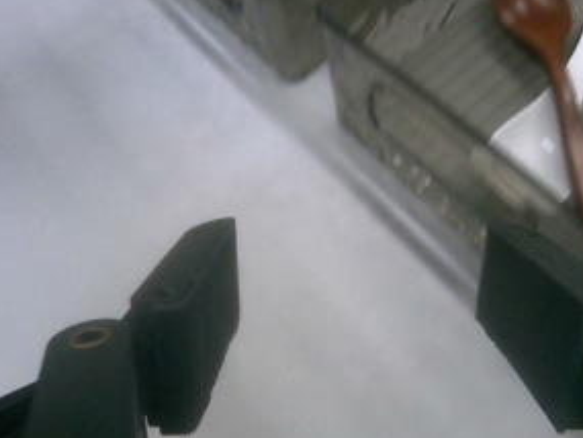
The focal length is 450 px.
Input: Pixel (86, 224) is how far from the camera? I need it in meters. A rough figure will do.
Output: 0.25 m
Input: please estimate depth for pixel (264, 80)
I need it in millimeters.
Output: 264 mm
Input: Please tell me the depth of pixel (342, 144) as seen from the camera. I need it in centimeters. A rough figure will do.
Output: 24 cm
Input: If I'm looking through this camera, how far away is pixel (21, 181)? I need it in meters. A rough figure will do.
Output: 0.27 m
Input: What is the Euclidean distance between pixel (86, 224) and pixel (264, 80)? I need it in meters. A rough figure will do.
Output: 0.13 m
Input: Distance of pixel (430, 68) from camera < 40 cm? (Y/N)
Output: Y
